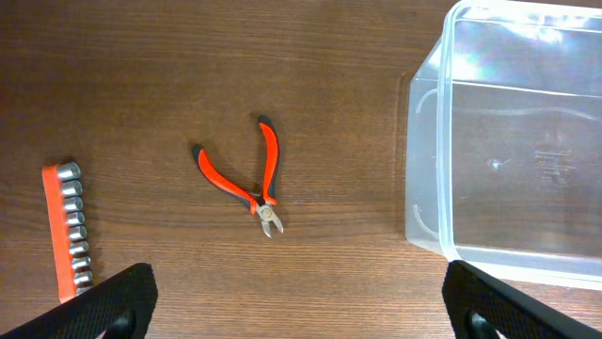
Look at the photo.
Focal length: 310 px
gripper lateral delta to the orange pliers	left 4 centimeters
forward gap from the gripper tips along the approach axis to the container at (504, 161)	20 centimeters
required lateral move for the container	right
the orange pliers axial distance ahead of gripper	16 centimeters
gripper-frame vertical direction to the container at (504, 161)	down
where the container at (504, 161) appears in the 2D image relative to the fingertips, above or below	above
